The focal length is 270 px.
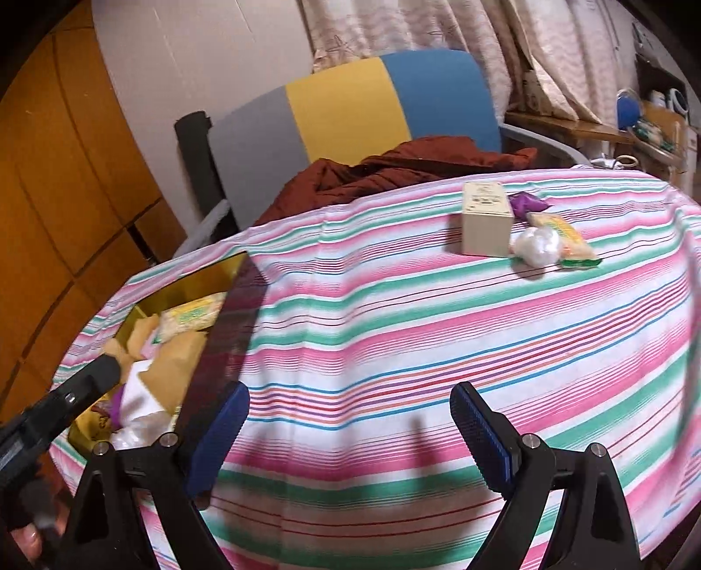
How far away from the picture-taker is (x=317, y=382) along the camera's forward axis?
20.4 cm

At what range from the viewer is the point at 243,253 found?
11.78 inches

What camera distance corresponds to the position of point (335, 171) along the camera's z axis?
59.5 centimetres

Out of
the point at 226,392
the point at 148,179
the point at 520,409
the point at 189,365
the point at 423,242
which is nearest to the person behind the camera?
the point at 226,392

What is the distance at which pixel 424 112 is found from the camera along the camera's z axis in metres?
0.74

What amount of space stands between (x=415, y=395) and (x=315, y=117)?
3.166ft

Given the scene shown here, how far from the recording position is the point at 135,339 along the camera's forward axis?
30.2cm

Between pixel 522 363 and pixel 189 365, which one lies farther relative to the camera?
pixel 189 365

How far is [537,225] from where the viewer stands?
23.9 centimetres

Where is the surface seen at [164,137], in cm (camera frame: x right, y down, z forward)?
(-93.9, -86.8, 93.2)

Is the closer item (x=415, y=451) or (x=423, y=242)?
(x=415, y=451)

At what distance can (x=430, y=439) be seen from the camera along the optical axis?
0.14 meters

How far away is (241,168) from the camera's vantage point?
0.89m

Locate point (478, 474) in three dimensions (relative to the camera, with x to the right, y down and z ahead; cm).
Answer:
(7.2, 9.3, 11.6)

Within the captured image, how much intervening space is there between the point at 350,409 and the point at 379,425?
0.086 ft

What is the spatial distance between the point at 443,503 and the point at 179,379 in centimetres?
22.0

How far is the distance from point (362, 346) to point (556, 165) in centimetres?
81.2
